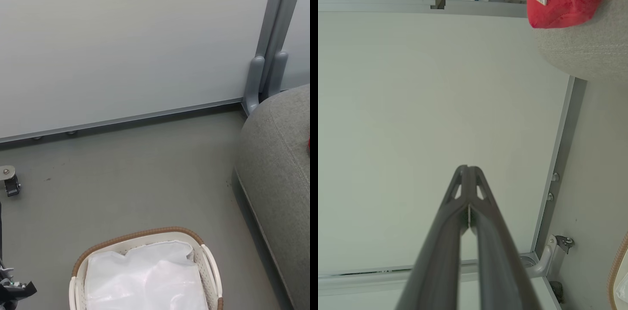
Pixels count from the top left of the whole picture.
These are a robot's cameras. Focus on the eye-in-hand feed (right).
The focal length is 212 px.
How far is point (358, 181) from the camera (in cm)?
75.9
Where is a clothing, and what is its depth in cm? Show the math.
Pixel: (558, 13)
Opposite edges: (528, 14), (593, 14)
Apparent size = 593 − 528 = 65 px
Actual size ≈ 6.2 cm
Depth = focal length × actual size / apparent size = 212 × 6.2 / 65 = 20.2 cm
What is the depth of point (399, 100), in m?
0.643
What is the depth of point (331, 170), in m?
0.726
